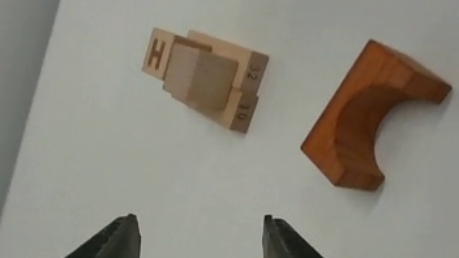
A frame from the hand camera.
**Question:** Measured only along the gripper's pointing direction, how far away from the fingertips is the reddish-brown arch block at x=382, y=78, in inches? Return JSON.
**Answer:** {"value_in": 3.1}

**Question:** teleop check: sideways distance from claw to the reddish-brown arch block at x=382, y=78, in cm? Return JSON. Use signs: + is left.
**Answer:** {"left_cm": -7.4}

